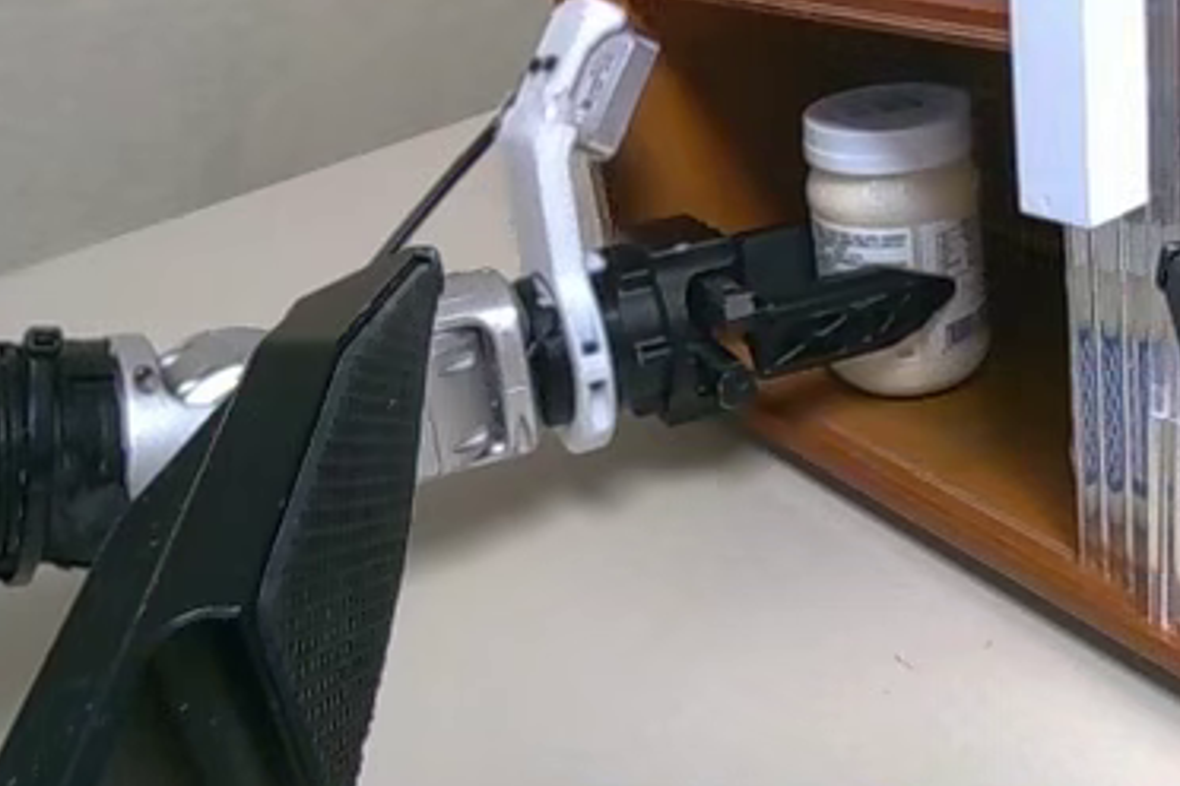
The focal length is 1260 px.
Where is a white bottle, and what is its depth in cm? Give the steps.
Pixel: (889, 147)
Opposite edges: (818, 246), (979, 233)
Size in the image = sqrt((979 - 818)^2 + (246 - 233)^2) = 162 px
Real size: about 5.0 cm
Depth = focal length * real size / size in the image = 1260 * 5.0 / 162 = 38.9 cm
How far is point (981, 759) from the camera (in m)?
0.297
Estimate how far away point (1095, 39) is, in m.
0.240
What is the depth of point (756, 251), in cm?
38.4
